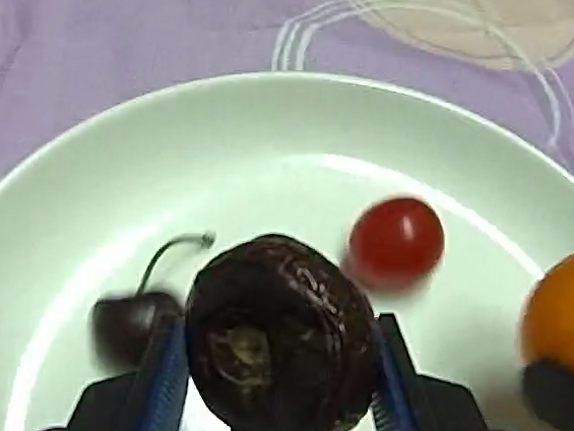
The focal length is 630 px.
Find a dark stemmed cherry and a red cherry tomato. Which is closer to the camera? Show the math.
Dark stemmed cherry: at (124, 321), depth ≈ 17.2 cm
Red cherry tomato: at (395, 243), depth ≈ 19.6 cm
Depths: 17.2 < 19.6
Answer: dark stemmed cherry
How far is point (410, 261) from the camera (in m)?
0.20
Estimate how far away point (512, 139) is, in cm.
22.5
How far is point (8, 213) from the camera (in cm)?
18.6
